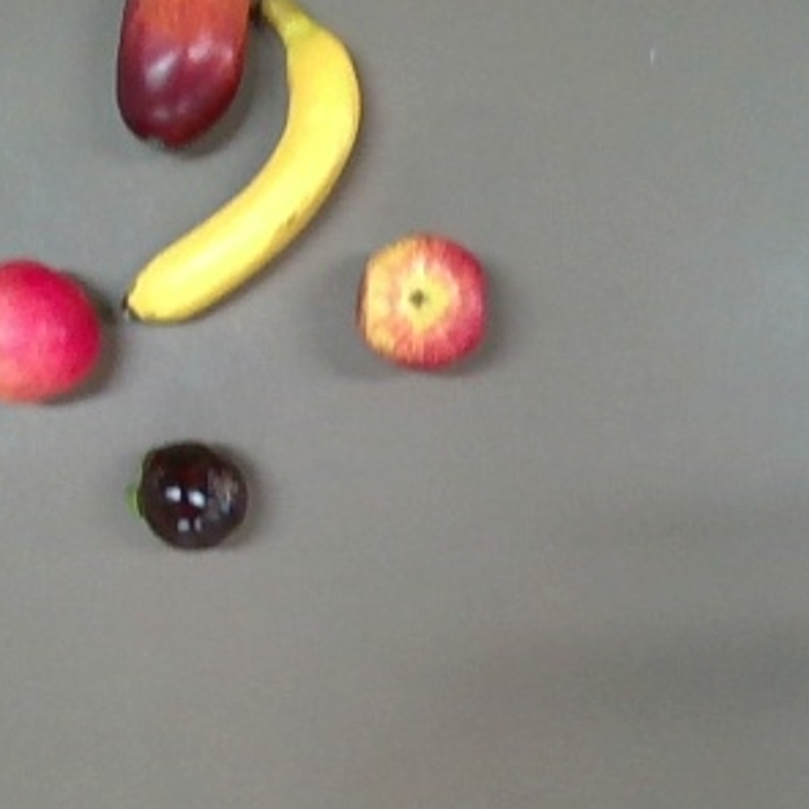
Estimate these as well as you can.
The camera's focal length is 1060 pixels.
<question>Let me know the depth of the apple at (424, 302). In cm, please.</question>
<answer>Somewhere near 53.9 centimetres.</answer>
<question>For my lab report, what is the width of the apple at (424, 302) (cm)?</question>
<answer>roughly 6.6 centimetres</answer>
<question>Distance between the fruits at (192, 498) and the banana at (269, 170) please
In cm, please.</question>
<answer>Roughly 17.8 centimetres.</answer>
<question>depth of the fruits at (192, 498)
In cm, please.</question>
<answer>I'd say 56.6 centimetres.</answer>
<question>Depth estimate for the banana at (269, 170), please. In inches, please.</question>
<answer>That's 22.0 inches.</answer>
